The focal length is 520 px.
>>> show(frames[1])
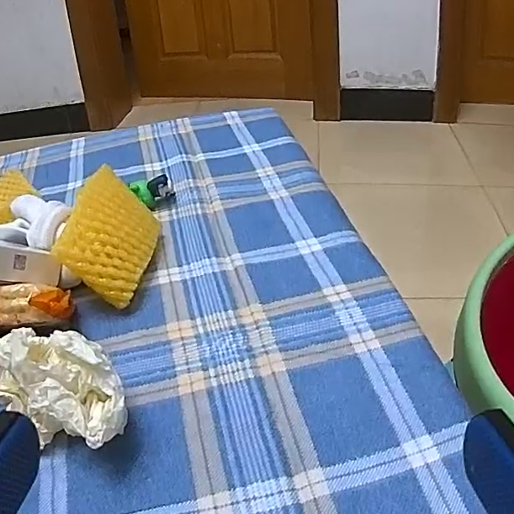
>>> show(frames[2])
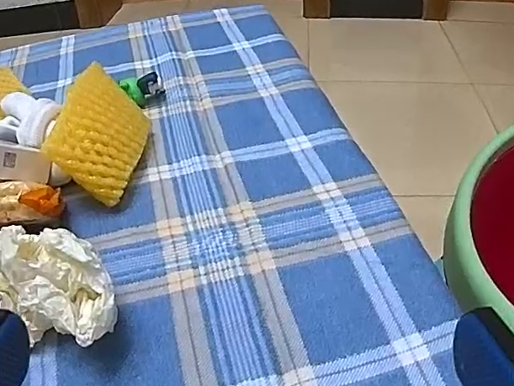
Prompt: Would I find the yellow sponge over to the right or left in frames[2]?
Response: left

